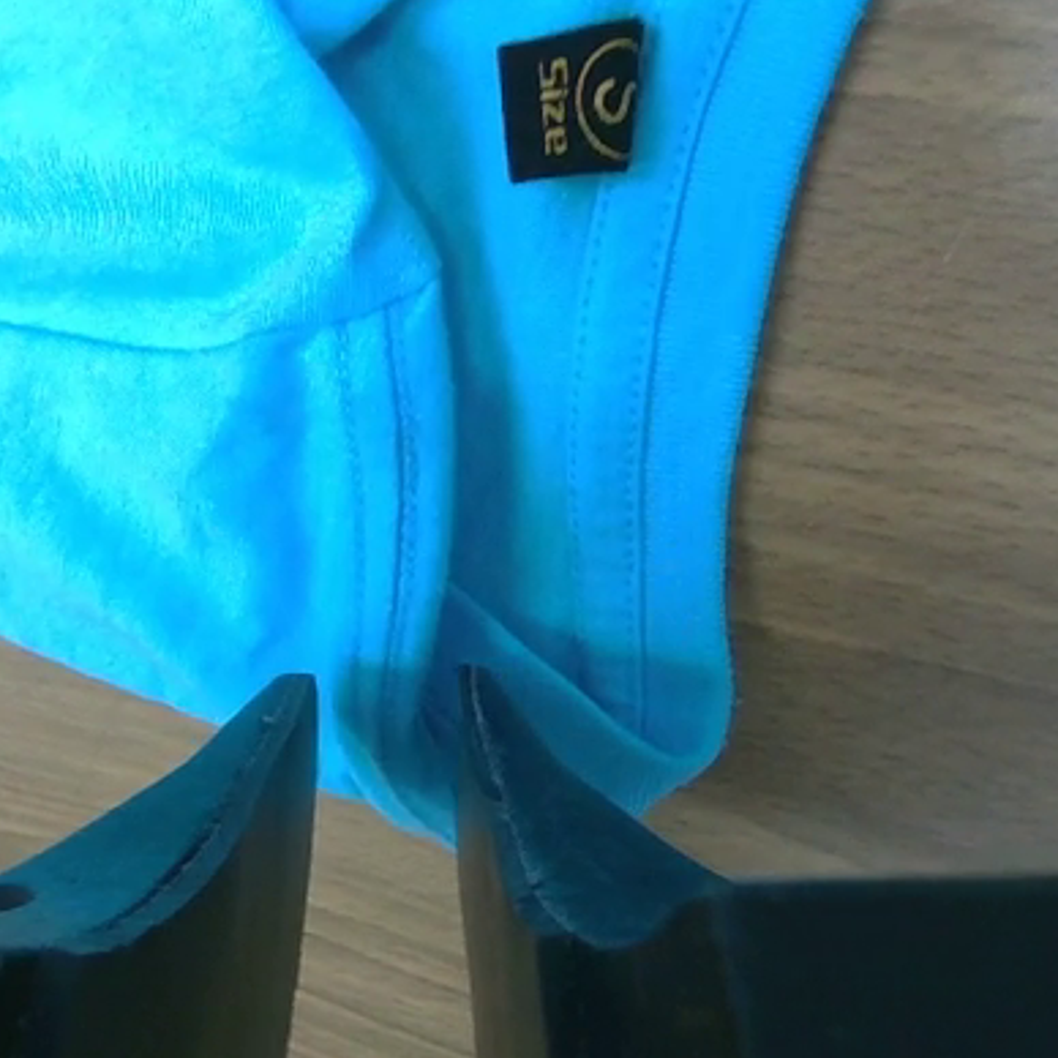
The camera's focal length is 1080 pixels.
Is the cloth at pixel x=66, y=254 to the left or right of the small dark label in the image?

left

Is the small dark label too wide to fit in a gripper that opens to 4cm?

no

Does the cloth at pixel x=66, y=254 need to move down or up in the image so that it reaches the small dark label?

up

